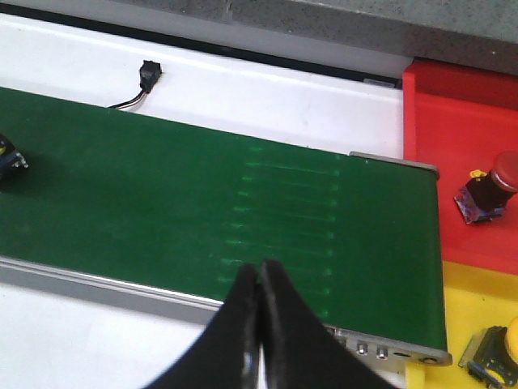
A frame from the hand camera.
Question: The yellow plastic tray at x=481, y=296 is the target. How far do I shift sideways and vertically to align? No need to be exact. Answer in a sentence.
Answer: Correction is 20cm to the right and 15cm down.

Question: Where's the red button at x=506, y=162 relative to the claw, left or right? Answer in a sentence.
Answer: I'd say right.

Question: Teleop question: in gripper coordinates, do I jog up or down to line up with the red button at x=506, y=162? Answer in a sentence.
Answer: It's down.

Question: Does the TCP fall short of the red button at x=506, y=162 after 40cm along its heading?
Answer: No

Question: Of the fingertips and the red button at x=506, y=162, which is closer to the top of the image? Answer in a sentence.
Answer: The red button at x=506, y=162 is nearer the top of the image than the fingertips.

